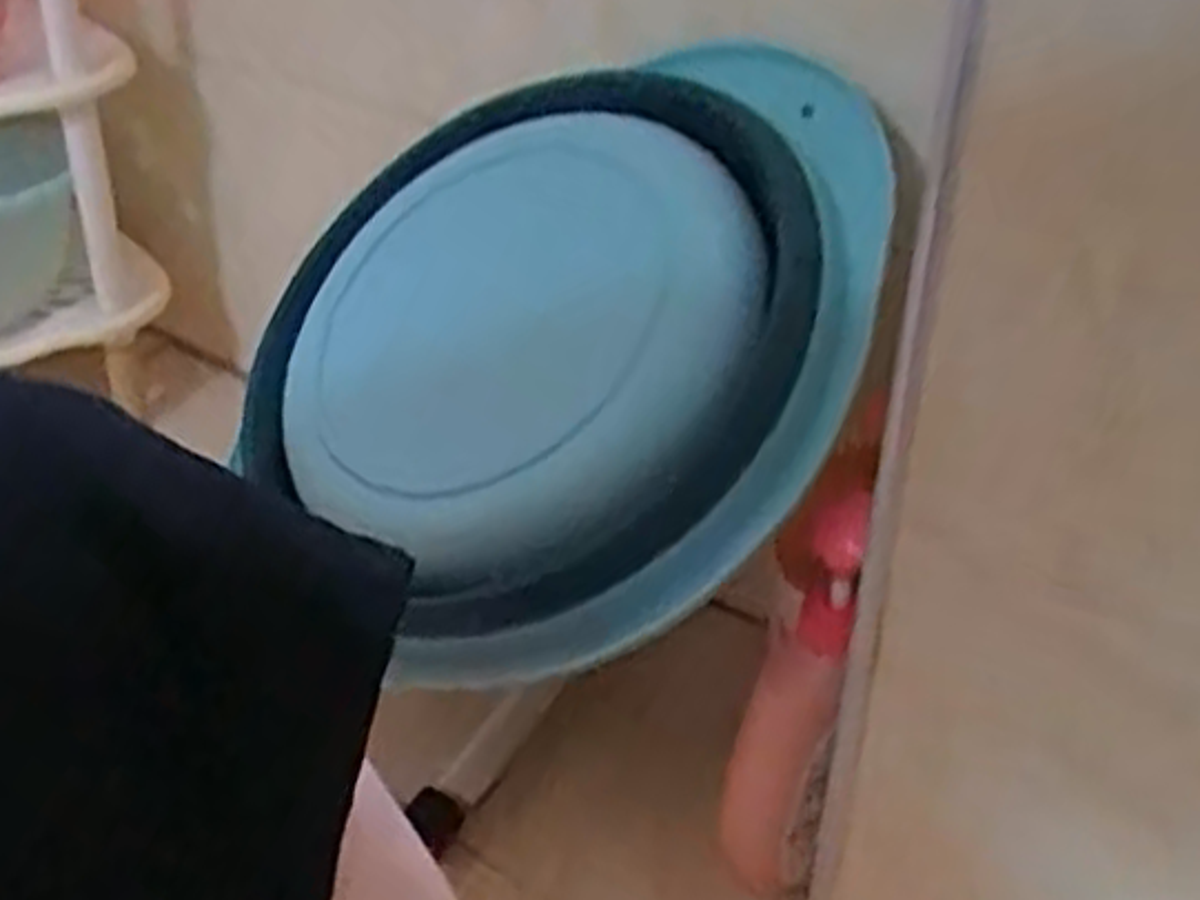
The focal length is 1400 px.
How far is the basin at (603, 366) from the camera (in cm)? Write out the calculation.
Edge pixels: (249, 366), (864, 366)
True span ≈ 32.8 cm
Span in pixels = 864 - 249 = 615 px
Depth = focal length * true span / span in pixels = 1400 * 32.8 / 615 = 74.7 cm
